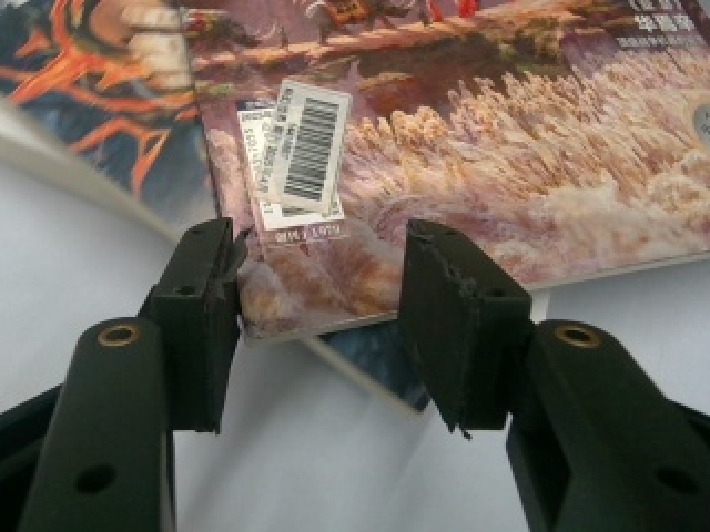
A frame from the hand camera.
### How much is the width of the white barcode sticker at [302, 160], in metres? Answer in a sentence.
The real-world width of the white barcode sticker at [302, 160] is close to 0.018 metres.

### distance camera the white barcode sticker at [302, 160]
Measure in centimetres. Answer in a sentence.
From where the picture was taken, the white barcode sticker at [302, 160] is about 11.8 centimetres away.

